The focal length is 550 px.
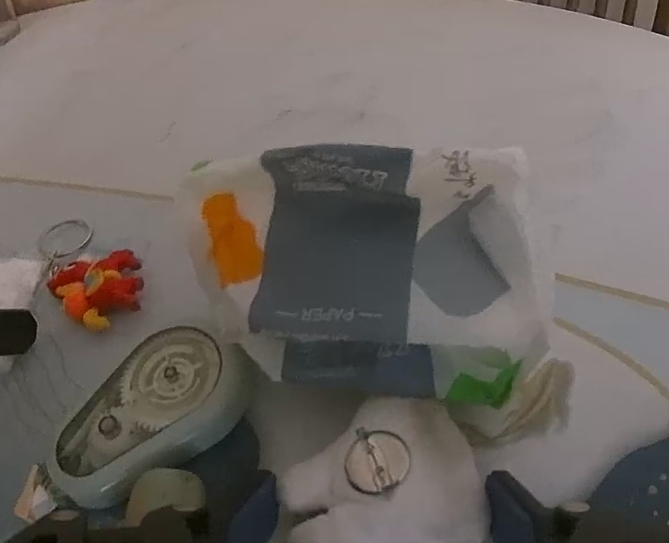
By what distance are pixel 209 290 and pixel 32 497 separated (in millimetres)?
95

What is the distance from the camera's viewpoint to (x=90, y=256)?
255 mm

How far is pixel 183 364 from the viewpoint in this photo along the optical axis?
187 mm

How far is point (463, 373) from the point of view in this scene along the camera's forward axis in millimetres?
147

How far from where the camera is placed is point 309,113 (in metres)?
0.312

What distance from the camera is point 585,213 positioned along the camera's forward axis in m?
0.235

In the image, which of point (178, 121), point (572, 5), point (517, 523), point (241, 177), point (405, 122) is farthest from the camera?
point (572, 5)

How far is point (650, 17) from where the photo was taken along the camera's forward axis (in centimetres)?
83.1

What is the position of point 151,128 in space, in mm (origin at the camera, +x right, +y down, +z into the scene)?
(-113, -90, 328)

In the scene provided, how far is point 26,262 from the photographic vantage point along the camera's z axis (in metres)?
0.256

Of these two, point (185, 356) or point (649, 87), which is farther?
point (649, 87)

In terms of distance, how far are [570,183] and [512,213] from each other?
0.447 feet

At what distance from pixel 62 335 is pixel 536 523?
0.672ft

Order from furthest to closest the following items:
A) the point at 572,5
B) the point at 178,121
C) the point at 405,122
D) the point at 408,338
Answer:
the point at 572,5 > the point at 178,121 > the point at 405,122 > the point at 408,338

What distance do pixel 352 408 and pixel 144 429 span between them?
70 millimetres

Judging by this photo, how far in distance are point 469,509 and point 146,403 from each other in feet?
0.367

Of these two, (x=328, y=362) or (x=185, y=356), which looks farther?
(x=185, y=356)

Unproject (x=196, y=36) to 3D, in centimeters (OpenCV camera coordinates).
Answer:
(-11.4, -19.4, 42.1)

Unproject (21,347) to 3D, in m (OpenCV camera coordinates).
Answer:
(-0.126, 0.026, 0.198)

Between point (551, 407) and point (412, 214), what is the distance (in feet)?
0.271

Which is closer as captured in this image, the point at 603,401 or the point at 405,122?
the point at 603,401

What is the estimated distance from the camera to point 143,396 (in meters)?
0.180

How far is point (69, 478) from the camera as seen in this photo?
161 millimetres
